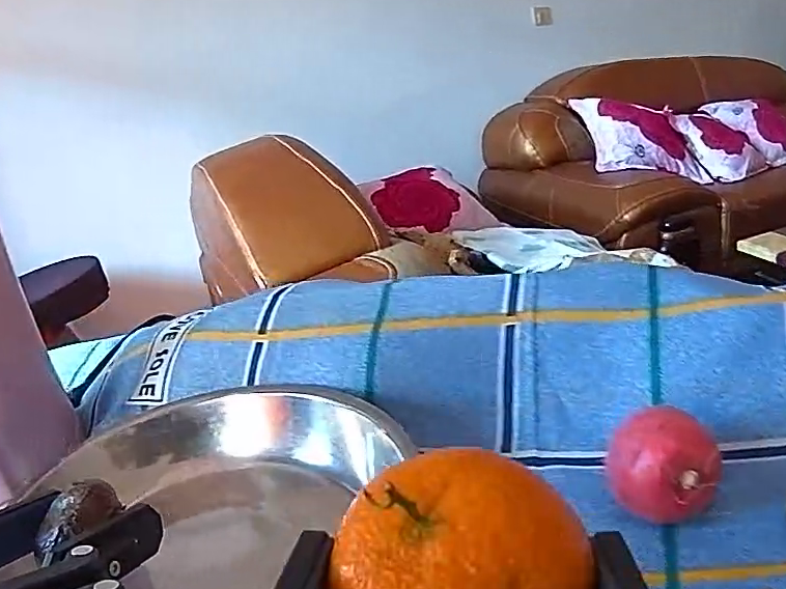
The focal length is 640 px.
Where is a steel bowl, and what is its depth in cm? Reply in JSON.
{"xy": [239, 472], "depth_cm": 34.2}
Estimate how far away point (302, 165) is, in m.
1.298
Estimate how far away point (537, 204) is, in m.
2.234
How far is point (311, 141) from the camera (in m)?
2.288
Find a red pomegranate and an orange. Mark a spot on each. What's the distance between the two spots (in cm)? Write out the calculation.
Red pomegranate: at (665, 457), depth ≈ 24.7 cm
Orange: at (457, 569), depth ≈ 9.5 cm
Gap in the image plane ≈ 8.4 cm
Depth gap = 24.7 - 9.5 = 15.2 cm
Distance = √(gap in the image plane² + depth gap²) = √(8.4² + 15.2²) = 17.4 cm
